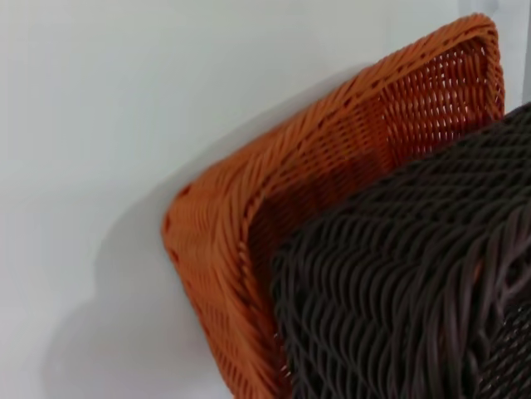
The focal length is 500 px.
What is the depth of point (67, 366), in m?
0.262
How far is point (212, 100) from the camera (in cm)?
30.3
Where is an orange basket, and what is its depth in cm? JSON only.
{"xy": [331, 158], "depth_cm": 38.1}
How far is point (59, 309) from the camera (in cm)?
25.4
